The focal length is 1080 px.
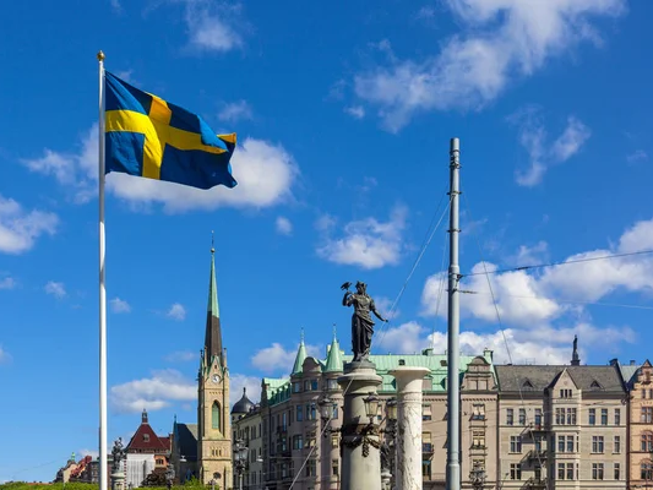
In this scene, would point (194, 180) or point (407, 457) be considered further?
point (407, 457)

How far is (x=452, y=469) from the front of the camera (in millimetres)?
19603

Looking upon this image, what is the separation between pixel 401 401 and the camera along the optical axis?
93.0ft

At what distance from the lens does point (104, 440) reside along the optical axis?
64.9 feet

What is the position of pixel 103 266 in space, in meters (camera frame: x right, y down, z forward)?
(-4.20, 0.40, 20.33)

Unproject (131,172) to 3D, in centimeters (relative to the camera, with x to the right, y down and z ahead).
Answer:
(-380, -142, 2103)

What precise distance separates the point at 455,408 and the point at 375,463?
808 cm

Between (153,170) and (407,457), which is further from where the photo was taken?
(407,457)

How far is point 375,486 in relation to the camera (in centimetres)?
2722

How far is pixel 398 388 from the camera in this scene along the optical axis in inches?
1126

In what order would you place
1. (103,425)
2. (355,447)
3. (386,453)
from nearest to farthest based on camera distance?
(103,425) → (355,447) → (386,453)

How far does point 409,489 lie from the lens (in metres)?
28.0

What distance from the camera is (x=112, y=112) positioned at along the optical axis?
832 inches

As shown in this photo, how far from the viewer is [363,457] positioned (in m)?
27.3

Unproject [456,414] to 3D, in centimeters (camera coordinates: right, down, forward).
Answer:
(235, 307, 1956)

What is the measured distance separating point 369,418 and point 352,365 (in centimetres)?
146

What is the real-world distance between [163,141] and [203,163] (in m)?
0.91

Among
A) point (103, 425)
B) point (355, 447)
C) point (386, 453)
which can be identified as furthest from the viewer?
point (386, 453)

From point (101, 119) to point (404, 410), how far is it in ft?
39.1

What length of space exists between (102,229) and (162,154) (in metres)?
2.02

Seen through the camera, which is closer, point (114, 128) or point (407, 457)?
point (114, 128)

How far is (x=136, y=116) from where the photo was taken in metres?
21.2

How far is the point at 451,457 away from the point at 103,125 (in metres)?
9.13
